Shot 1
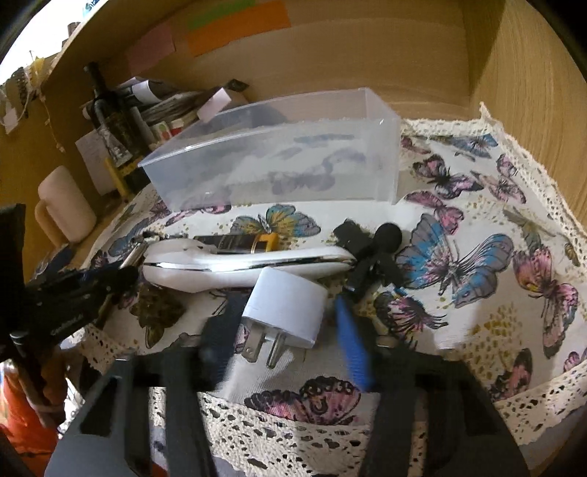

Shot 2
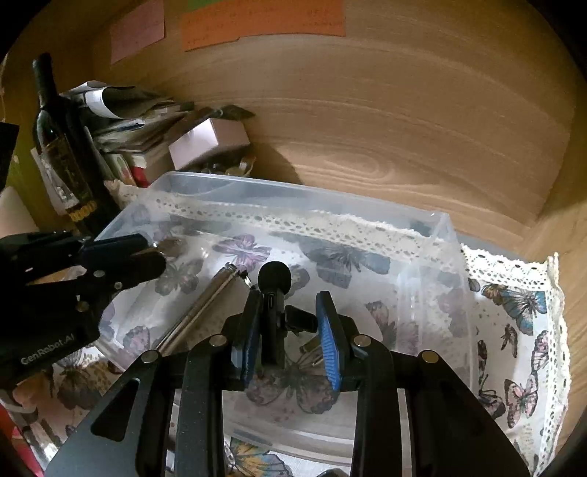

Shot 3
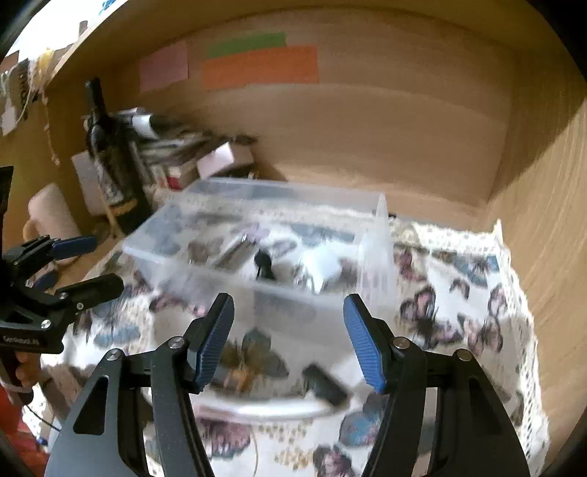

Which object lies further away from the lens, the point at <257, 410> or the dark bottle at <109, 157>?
The dark bottle at <109, 157>.

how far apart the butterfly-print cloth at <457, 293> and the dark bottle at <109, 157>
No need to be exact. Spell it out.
Fifty-two centimetres.

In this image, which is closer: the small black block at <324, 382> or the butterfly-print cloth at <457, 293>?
The small black block.

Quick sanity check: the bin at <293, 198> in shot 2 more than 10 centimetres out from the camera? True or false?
True.

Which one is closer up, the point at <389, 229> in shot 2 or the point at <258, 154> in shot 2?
The point at <389, 229> in shot 2.

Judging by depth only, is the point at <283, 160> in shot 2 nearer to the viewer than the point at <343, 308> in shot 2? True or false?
False.

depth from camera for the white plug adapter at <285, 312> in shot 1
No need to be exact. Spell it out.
Ten centimetres.

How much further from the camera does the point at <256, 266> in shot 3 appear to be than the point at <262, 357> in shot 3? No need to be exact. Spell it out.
Eight centimetres.

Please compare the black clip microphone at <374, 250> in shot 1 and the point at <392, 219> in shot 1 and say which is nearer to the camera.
The black clip microphone at <374, 250> in shot 1.

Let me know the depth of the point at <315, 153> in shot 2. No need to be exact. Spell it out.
Twenty-six centimetres.

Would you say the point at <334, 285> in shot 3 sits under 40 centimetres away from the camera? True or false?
True.

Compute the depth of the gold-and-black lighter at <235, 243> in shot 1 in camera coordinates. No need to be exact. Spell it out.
Seventeen centimetres.

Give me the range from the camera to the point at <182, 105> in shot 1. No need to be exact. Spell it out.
Thirty-one centimetres.

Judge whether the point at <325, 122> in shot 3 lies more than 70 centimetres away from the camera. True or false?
False.

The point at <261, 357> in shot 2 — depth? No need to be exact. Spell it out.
Ten centimetres.

